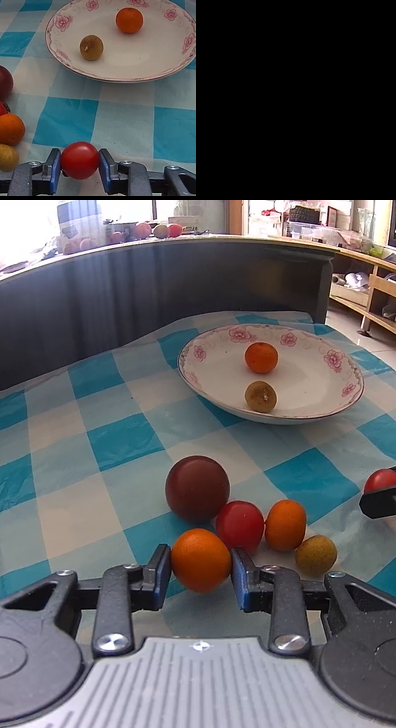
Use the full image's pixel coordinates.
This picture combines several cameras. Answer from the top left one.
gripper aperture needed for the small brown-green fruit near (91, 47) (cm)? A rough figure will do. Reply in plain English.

Edge to edge, the small brown-green fruit near (91, 47) spans 3 cm.

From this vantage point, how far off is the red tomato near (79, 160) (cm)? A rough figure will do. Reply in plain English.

The red tomato near (79, 160) appears at a camera distance of 13 cm.

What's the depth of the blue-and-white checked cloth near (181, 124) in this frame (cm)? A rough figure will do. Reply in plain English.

The blue-and-white checked cloth near (181, 124) sits 19 cm from the camera.

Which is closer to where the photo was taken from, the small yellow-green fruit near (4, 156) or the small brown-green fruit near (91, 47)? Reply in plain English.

Measured from the camera, the closer of the small yellow-green fruit near (4, 156) and the small brown-green fruit near (91, 47) is the small yellow-green fruit.

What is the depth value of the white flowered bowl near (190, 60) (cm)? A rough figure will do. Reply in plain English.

The range from the camera to the white flowered bowl near (190, 60) is 19 cm.

